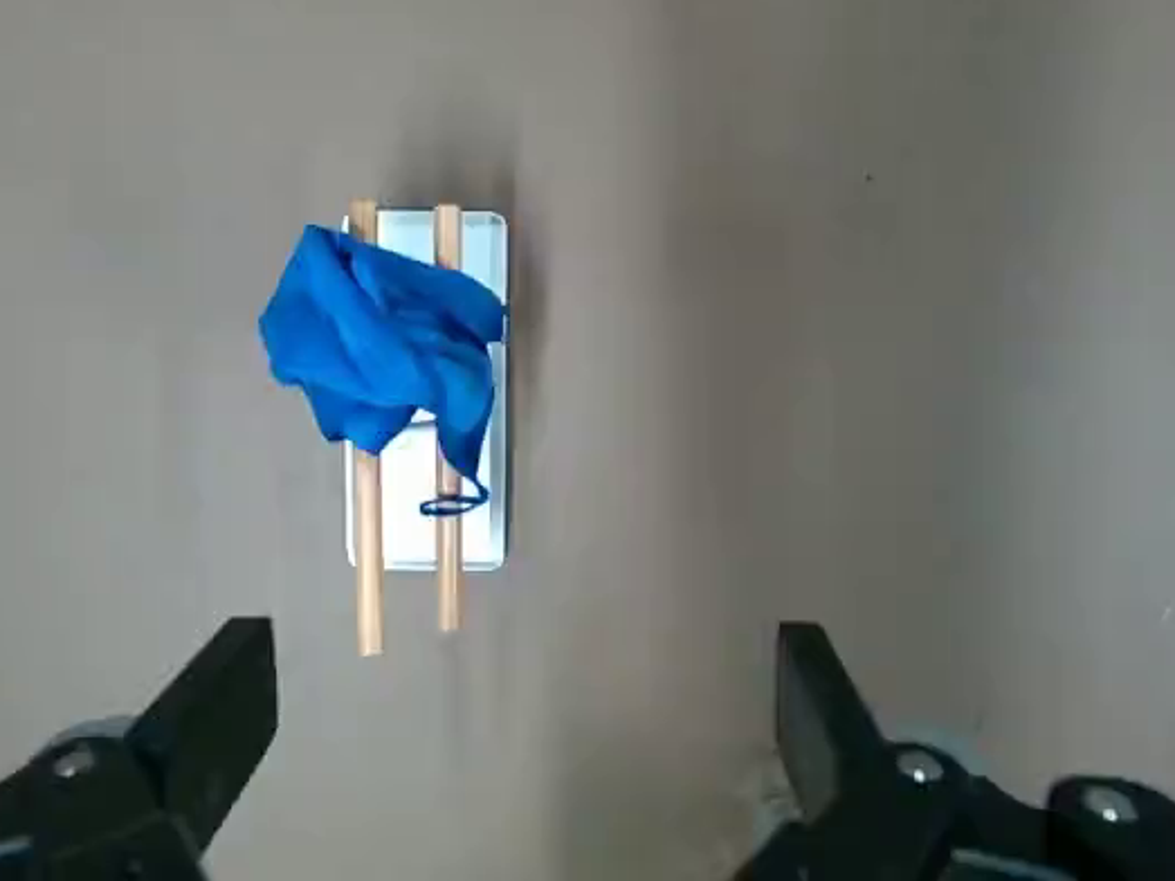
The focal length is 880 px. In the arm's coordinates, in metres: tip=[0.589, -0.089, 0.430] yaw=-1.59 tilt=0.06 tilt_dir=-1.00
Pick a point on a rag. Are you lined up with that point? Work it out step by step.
Rag: pixel (383, 342)
Going straight down, the gripper lands at: (544, 370)
Error right in the image ≈ -0.073 m
Error up in the image ≈ 0.034 m
Image right, in the arm's axes = (cos(yaw), sin(yaw)) = (cos(-1.59), sin(-1.59)) = (-0.019, -1.000)
Image up, in the arm's axes = (-sin(yaw), cos(yaw)) = (1.000, -0.019)
Move = error right × image right + error up × image up = -0.073 × (-0.019, -1.000) + 0.034 × (1.000, -0.019) = (0.035, 0.072) m
Target = tip + move = (0.589, -0.089) + (0.035, 0.072) = (0.624, -0.017) m
Length of the move = √(0.035² + 0.072²) = 0.080 m
Lined up (within 0.02 m)? 0.080 ≥ 0.02, so no
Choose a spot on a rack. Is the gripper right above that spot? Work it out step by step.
Rack: pixel (369, 556)
Going straight down, the gripper lands at: (544, 370)
Error right in the image ≈ -0.095 m
Error up in the image ≈ -0.089 m
Image right, in the arm's axes = (cos(yaw), sin(yaw)) = (cos(-1.59), sin(-1.59)) = (-0.019, -1.000)
Image up, in the arm's axes = (-sin(yaw), cos(yaw)) = (1.000, -0.019)
Move = error right × image right + error up × image up = -0.095 × (-0.019, -1.000) + (-0.089) × (1.000, -0.019) = (-0.087, 0.097) m
Target = tip + move = (0.589, -0.089) + (-0.087, 0.097) = (0.502, 0.008) m
Length of the move = √((-0.087)² + 0.097²) = 0.130 m
Lined up (within 0.02 m)? 0.130 ≥ 0.02, so no
